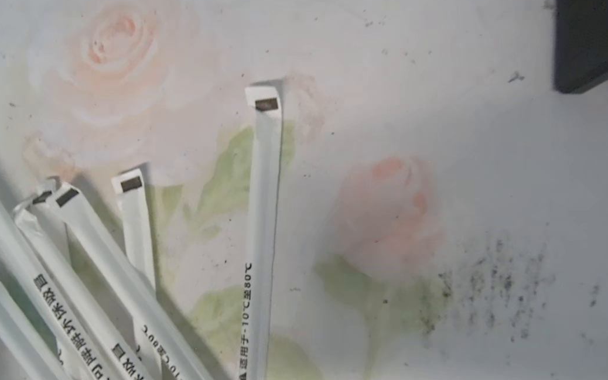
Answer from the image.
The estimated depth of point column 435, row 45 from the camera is 19.0 cm.
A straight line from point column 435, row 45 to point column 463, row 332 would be 11.5 cm long.
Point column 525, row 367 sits 16.0 cm from the camera.
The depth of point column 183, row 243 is 17.4 cm.
